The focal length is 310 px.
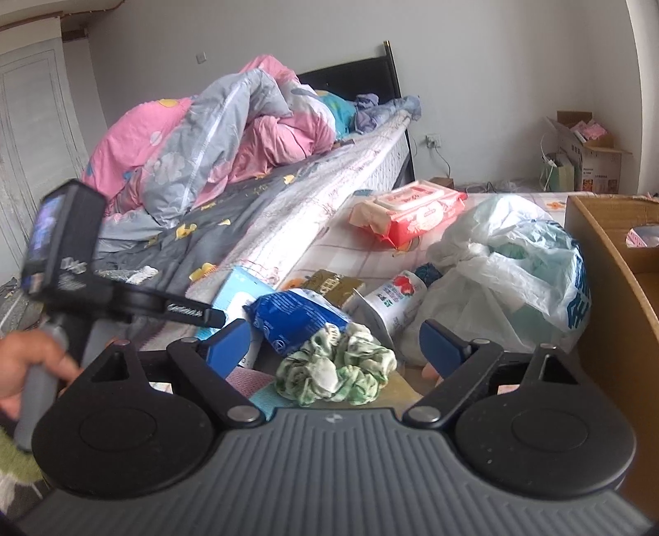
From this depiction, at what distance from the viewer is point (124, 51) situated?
2.107 m

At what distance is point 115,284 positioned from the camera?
0.153m

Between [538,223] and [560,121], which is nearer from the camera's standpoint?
[538,223]

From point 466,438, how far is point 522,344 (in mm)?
190

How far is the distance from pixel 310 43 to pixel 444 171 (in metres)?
1.239

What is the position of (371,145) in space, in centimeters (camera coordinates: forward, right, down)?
(100.4, 12.1, -37.0)

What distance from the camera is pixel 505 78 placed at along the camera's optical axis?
140.5 centimetres

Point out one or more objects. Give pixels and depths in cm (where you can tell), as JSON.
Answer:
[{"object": "white tube", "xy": [395, 301], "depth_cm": 29.5}, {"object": "stuffed plastic bag", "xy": [515, 264], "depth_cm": 23.4}, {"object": "red wipes pack", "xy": [412, 210], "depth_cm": 47.1}, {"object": "open cardboard box", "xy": [609, 288]}, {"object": "gold box", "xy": [329, 284], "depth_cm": 38.9}]

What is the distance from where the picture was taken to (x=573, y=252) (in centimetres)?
20.4

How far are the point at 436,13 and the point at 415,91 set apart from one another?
54.2 centimetres

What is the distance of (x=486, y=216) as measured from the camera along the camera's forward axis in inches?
11.71

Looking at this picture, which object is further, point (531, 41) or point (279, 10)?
point (279, 10)

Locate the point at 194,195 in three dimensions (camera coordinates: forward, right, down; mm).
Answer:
(816, -411, -169)

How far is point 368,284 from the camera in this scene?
1.389ft

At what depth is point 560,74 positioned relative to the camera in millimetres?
1233

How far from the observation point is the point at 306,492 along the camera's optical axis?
0.123 ft

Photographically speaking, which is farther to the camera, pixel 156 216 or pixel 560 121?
pixel 560 121

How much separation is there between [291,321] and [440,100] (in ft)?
5.898
